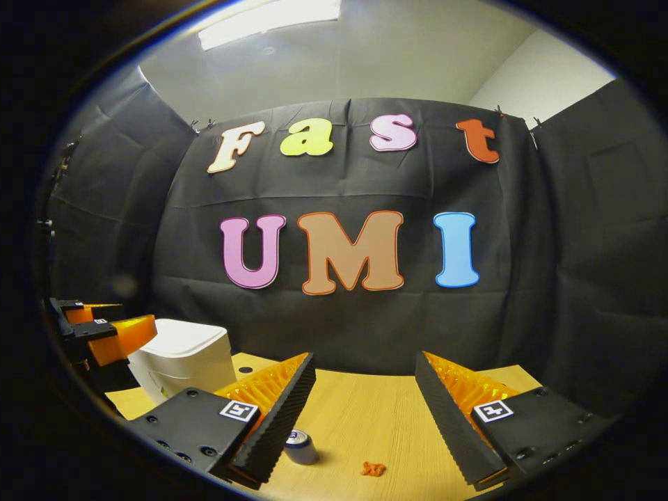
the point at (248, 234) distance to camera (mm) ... 826
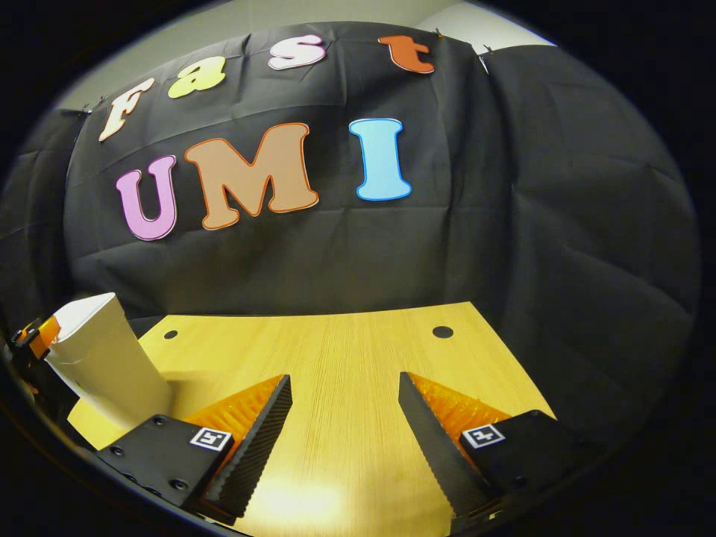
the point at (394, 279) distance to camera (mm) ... 733
